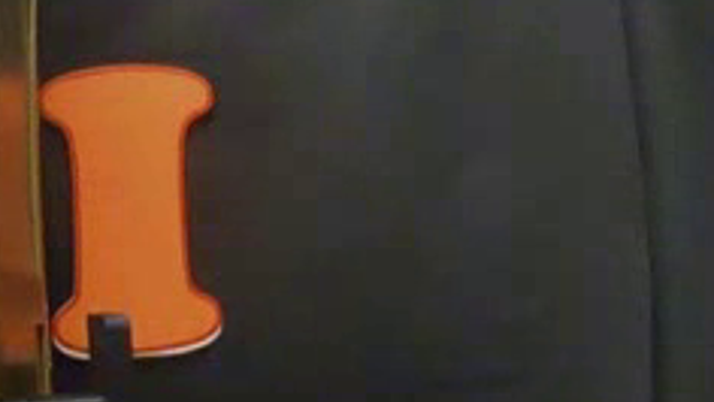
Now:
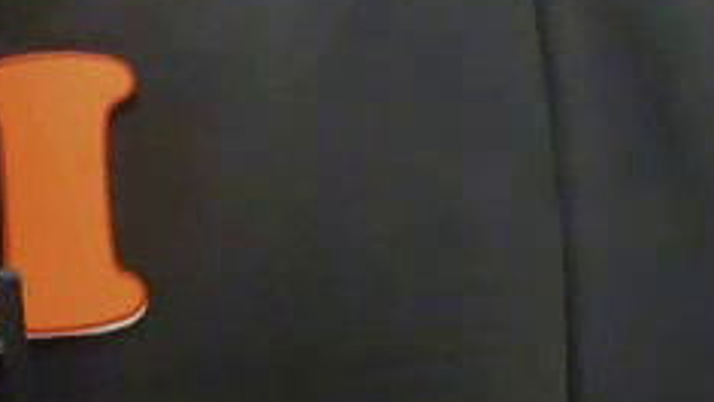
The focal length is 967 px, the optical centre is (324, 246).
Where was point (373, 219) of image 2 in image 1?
[456, 239]
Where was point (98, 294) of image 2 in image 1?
[172, 315]
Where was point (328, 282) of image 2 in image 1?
[409, 303]
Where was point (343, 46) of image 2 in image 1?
[426, 61]
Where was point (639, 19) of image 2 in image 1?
out of view
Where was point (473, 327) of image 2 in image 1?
[556, 352]
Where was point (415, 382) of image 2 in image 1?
out of view
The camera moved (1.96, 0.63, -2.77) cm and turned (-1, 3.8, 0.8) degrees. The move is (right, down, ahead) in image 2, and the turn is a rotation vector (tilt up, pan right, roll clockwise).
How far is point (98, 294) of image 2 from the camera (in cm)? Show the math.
Same point in image 1: (172, 315)
Lens distortion: too large to triangulate
Estimated depth ≈ 105.2 cm
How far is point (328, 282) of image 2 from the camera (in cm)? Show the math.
Same point in image 1: (409, 303)
Lens distortion: too large to triangulate
Estimated depth ≈ 110.3 cm
